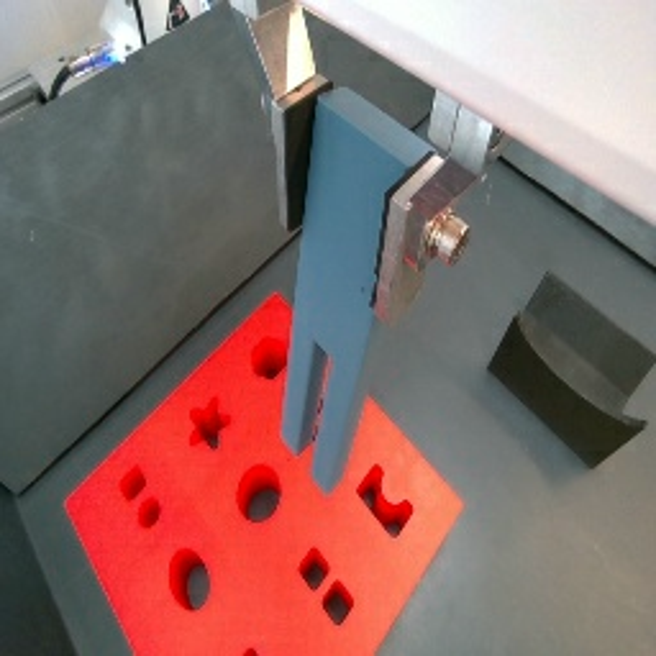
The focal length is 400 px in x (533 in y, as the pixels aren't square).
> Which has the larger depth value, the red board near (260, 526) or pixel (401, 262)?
The red board near (260, 526)
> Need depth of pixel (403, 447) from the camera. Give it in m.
Around 0.339 meters
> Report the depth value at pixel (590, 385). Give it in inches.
Around 16.2 inches
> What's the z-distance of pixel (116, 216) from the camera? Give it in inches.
Around 15.4 inches
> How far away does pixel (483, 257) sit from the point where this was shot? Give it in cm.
Around 49.1 centimeters
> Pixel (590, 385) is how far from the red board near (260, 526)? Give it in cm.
Around 34.8 centimeters
